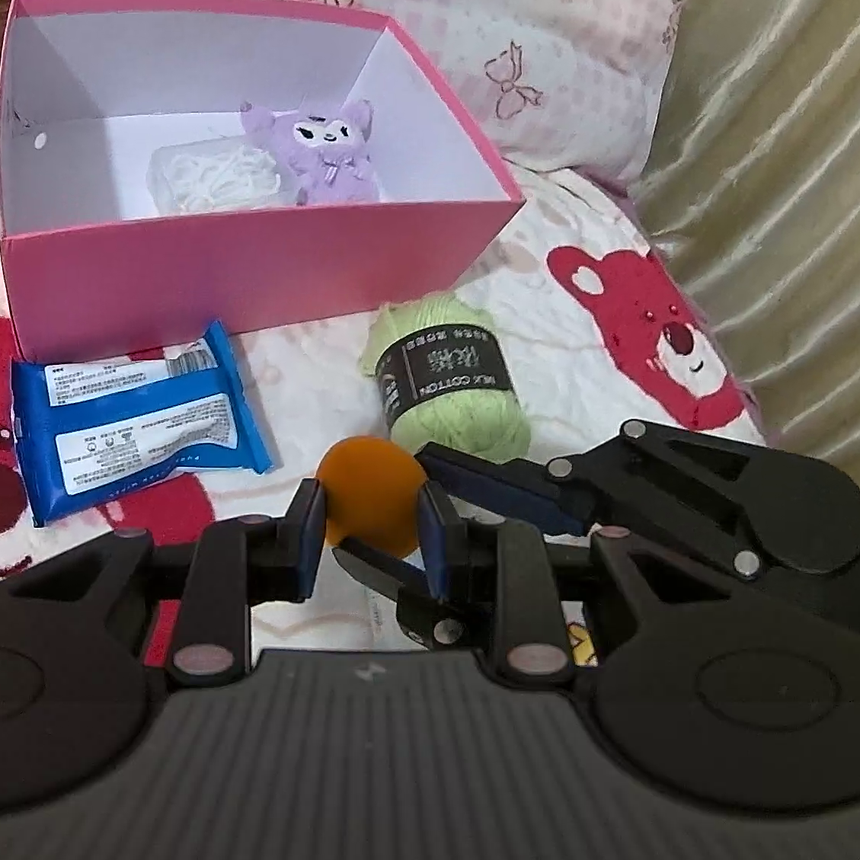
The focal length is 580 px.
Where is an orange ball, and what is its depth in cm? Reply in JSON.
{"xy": [370, 481], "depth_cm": 15.8}
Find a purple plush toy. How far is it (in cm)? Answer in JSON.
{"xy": [320, 144], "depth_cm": 35.2}
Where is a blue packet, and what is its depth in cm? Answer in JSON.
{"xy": [103, 430], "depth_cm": 23.1}
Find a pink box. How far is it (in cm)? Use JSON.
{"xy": [108, 79], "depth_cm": 30.8}
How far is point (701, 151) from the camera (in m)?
0.719
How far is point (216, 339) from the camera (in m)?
0.277
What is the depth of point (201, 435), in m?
0.248
